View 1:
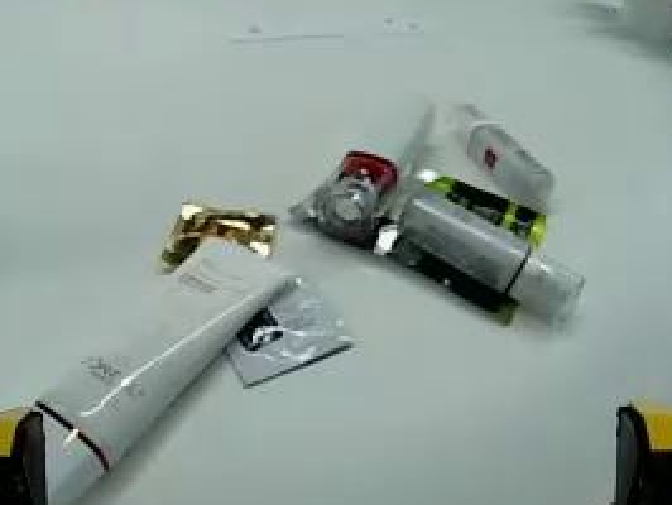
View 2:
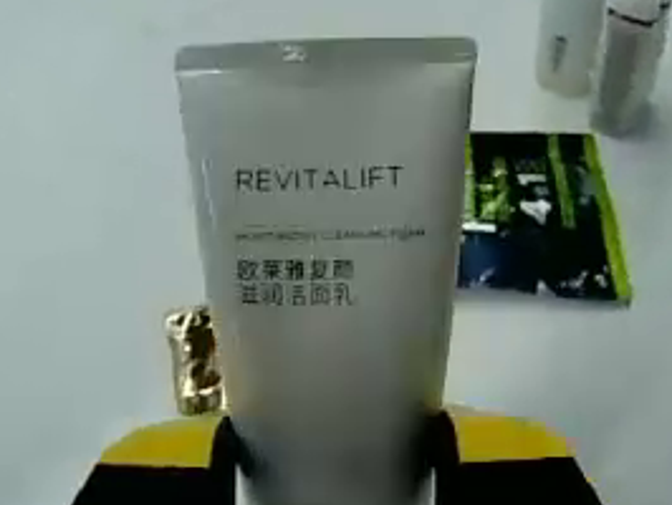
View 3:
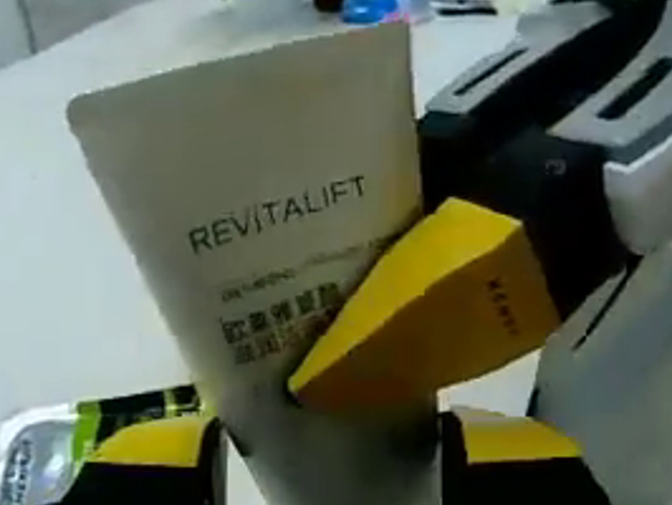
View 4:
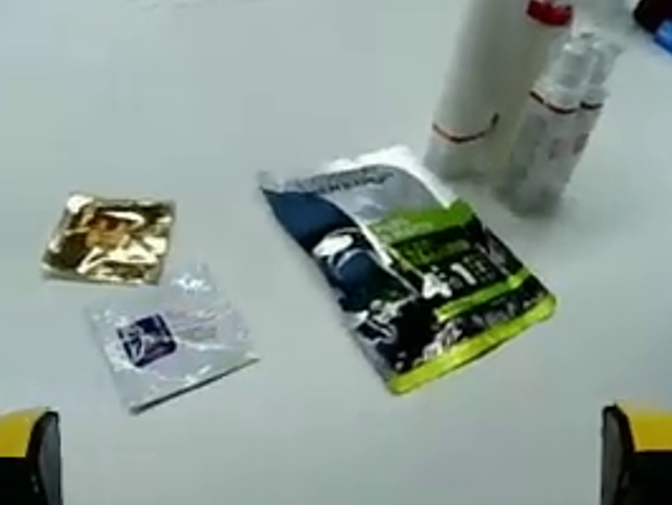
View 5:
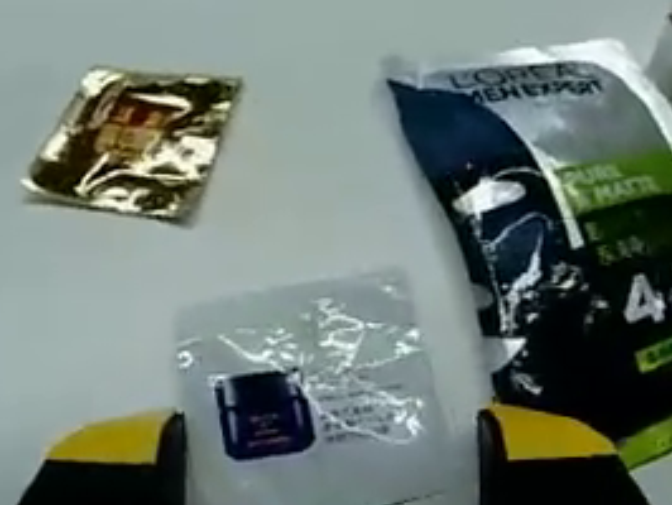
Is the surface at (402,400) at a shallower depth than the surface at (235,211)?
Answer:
yes
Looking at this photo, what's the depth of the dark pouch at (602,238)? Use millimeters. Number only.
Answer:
155
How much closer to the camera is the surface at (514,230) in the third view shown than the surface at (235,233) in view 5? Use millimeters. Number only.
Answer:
73
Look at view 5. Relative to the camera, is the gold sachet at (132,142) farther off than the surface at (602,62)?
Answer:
no
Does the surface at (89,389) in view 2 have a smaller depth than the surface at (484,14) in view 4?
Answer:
yes
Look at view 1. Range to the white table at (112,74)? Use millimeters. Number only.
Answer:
481
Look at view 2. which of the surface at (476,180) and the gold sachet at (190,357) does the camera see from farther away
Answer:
surface at (476,180)
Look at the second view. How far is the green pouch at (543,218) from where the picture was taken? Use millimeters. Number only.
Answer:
261
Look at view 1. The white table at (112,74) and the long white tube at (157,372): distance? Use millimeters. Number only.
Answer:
371
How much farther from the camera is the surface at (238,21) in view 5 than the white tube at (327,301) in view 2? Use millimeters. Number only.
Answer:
120
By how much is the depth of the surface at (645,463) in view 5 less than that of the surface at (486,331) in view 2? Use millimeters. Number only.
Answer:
108
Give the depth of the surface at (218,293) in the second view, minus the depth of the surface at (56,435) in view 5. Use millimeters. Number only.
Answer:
-35
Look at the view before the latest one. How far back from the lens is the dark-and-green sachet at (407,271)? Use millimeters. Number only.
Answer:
288
